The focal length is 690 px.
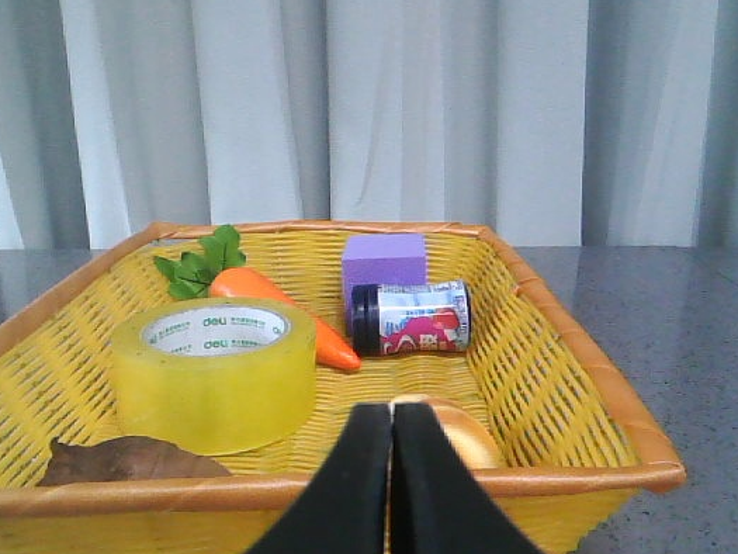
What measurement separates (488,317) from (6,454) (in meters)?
0.29

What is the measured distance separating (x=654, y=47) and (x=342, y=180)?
1.110 ft

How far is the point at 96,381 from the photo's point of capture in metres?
0.39

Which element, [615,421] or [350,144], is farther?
[350,144]

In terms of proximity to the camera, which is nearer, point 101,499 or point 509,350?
point 101,499

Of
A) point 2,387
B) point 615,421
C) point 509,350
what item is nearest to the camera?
point 615,421

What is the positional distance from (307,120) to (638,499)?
0.53m

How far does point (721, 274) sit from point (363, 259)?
382 millimetres

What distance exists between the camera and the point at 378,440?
3.81 inches

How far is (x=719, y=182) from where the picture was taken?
2.482 feet

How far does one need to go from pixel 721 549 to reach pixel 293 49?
58.3 centimetres

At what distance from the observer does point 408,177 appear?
28.86 inches

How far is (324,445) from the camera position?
0.37 m

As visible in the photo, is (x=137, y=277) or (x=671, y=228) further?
(x=671, y=228)

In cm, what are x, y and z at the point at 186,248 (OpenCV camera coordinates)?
(-14.5, -2.3, 55.8)

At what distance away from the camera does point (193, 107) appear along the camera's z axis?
0.73m

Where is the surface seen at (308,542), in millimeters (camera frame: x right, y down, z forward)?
(-6, 28, 72)

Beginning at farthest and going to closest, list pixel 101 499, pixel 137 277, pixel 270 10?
1. pixel 270 10
2. pixel 137 277
3. pixel 101 499

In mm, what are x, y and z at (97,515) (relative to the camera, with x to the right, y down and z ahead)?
(-80, 70, 208)

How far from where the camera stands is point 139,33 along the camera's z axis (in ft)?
2.32

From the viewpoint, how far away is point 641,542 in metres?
0.30

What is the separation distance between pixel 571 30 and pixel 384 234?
0.29 meters

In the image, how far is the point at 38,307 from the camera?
37.1 centimetres
